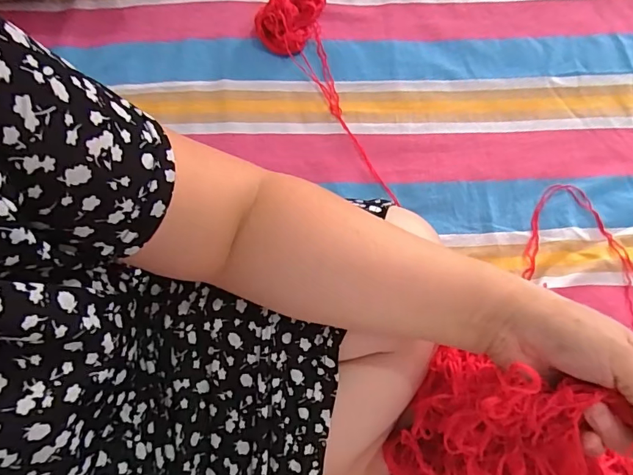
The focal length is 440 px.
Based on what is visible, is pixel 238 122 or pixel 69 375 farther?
pixel 238 122

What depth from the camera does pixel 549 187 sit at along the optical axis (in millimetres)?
506

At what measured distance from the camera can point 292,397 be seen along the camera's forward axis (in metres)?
0.353

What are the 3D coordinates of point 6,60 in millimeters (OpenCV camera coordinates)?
(-137, -79, 200)

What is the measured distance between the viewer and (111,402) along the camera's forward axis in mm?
299

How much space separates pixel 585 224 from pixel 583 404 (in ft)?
1.007

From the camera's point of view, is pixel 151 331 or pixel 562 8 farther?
pixel 562 8

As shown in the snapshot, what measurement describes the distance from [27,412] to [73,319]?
49mm

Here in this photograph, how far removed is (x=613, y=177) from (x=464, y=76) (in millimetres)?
218

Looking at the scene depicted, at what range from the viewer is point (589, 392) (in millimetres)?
253

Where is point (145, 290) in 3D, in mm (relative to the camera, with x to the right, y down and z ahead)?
(-142, 44, 387)

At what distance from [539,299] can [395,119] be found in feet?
1.109

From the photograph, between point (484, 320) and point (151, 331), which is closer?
point (484, 320)

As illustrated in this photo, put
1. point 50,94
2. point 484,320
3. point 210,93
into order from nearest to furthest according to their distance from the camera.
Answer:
point 50,94
point 484,320
point 210,93

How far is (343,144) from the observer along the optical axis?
1.780 ft

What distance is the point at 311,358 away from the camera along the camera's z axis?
0.346 metres

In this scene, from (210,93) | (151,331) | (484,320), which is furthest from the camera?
(210,93)

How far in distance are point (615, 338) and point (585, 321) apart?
0.016 meters

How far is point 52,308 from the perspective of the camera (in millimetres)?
232

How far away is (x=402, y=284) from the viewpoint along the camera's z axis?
290mm

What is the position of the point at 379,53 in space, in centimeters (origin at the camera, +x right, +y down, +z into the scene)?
(8.4, -24.3, 56.4)

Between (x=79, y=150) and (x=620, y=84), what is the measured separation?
609 millimetres

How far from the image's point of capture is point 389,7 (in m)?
0.596
